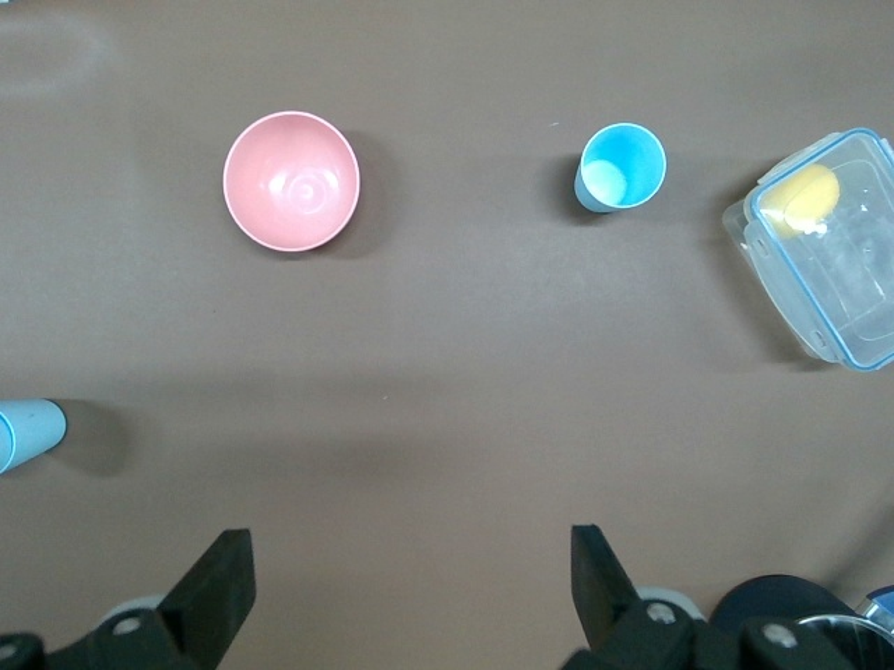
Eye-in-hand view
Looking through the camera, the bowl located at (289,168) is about 559mm away.
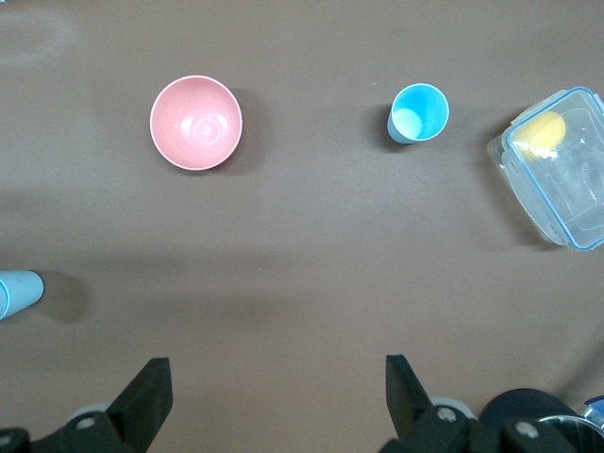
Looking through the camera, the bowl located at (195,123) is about 563mm away.
